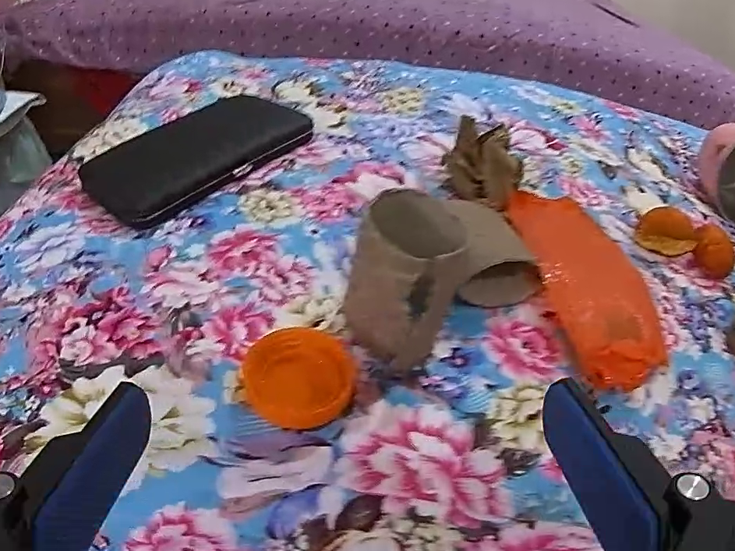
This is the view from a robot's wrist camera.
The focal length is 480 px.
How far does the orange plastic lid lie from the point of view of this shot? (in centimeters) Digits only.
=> 17.0
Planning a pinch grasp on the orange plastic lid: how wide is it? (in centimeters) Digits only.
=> 4.3
